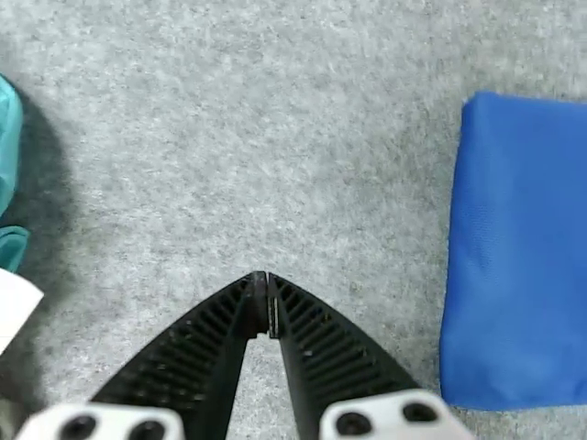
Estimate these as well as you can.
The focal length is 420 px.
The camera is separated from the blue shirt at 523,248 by 8in.
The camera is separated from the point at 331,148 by 8in.
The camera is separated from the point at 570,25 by 8in.
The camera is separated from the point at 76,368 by 8in.
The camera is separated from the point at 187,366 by 4in.
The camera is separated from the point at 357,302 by 8in.
